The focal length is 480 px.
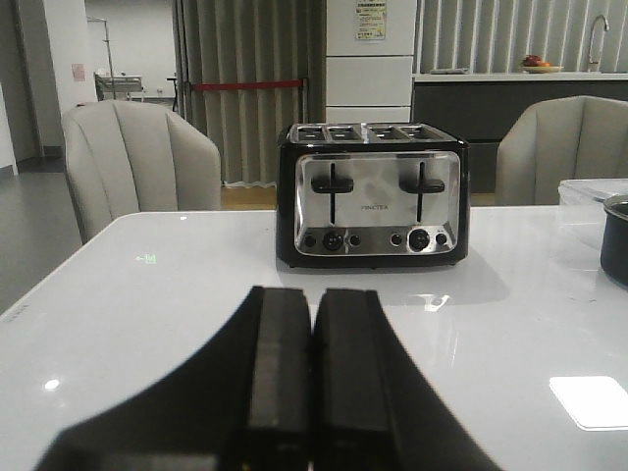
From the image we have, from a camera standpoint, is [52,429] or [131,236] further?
[131,236]

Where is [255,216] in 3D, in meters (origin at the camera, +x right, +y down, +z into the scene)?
(-0.111, 0.005, 0.902)

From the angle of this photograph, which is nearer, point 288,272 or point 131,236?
point 288,272

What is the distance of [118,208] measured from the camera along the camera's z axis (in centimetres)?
128.8

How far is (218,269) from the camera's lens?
673mm

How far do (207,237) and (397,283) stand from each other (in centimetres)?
33.6

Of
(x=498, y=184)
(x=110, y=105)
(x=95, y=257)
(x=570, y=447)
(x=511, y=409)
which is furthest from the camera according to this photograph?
(x=498, y=184)

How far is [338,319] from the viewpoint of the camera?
0.101 meters

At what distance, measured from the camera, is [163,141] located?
1393mm

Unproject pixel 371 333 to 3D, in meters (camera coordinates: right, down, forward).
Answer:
(0.011, 0.024, 0.097)

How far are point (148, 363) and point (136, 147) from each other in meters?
1.002

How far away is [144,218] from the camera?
893 millimetres

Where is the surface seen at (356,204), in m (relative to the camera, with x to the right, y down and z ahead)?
(0.054, -0.012, 0.622)

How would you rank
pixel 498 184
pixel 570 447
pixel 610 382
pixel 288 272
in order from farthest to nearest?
pixel 498 184
pixel 288 272
pixel 610 382
pixel 570 447

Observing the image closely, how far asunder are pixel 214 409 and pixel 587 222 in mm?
881

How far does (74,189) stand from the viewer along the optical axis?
119.1 cm

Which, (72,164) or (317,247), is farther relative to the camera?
(72,164)

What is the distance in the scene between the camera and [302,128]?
75.3cm

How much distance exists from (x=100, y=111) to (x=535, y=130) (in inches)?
54.94

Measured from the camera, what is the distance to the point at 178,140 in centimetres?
141.0

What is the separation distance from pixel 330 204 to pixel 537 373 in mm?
298

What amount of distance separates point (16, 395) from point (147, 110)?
109.0 centimetres

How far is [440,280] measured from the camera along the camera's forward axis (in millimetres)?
633
